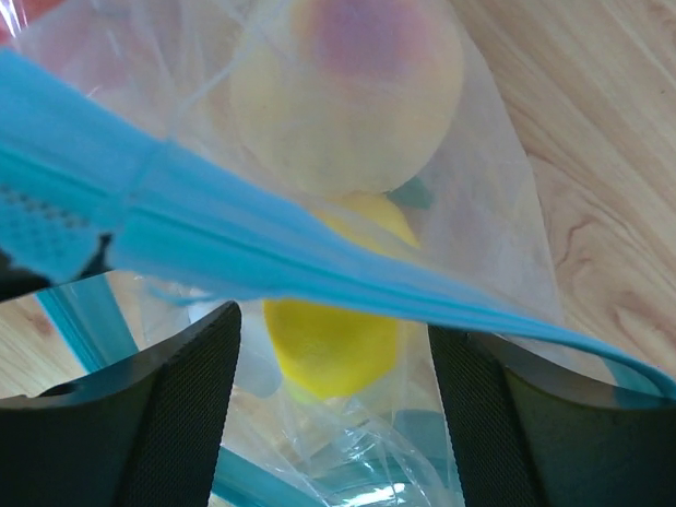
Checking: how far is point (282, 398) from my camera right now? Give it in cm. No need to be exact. 24 centimeters.
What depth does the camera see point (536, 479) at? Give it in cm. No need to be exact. 7 centimeters.
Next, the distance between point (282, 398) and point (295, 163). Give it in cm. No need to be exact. 13 centimeters.
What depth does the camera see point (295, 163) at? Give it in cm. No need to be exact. 19 centimeters.
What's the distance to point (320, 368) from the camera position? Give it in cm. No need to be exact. 17 centimeters.
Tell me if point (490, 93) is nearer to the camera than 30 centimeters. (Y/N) Y.
